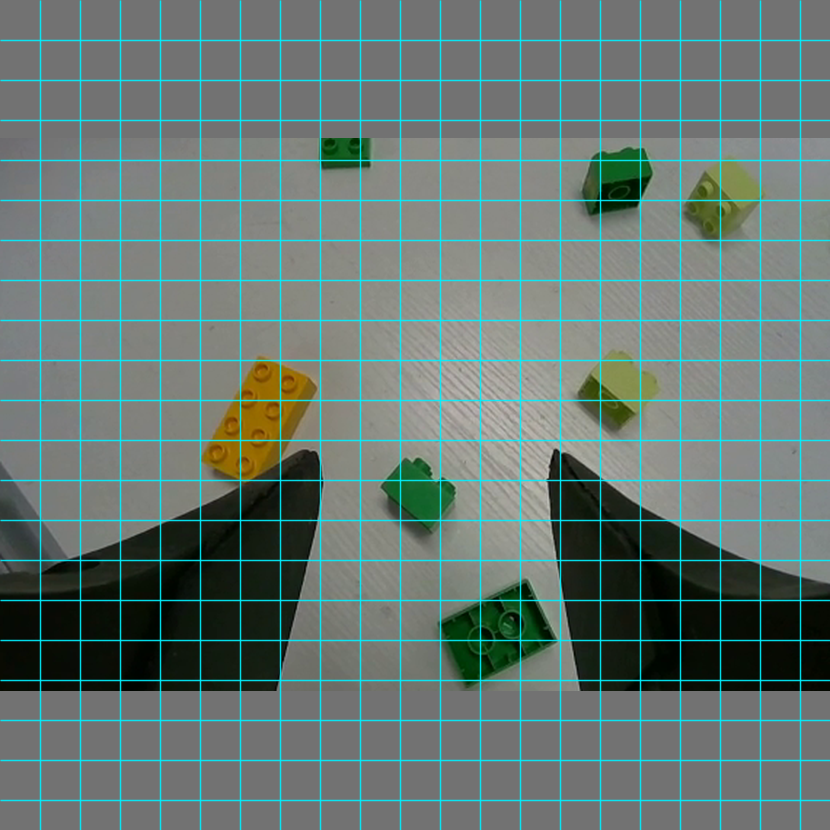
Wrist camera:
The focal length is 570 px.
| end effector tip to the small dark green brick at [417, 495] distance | 13.2 cm |
